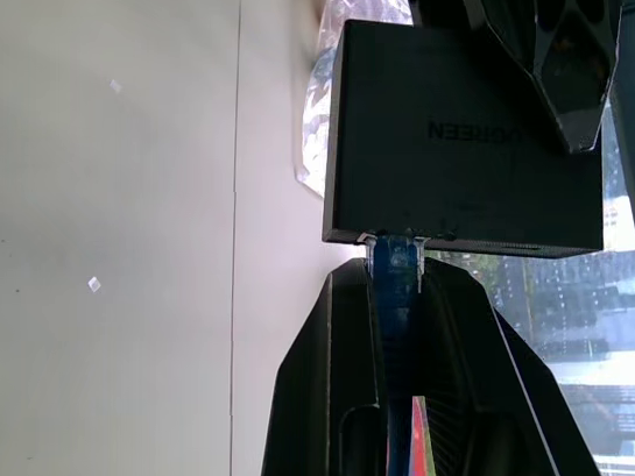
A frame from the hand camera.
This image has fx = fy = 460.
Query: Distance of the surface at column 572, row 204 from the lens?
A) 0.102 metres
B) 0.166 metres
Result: A
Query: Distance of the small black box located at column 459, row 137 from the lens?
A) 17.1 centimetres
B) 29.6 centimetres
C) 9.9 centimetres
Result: C
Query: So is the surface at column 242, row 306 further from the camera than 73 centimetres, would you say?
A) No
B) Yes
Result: A
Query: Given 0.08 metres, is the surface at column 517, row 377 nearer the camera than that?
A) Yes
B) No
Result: A
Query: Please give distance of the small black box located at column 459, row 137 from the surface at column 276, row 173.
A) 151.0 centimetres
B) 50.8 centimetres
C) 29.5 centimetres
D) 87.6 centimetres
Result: C
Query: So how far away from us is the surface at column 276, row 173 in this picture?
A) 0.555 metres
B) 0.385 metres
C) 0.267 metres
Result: B
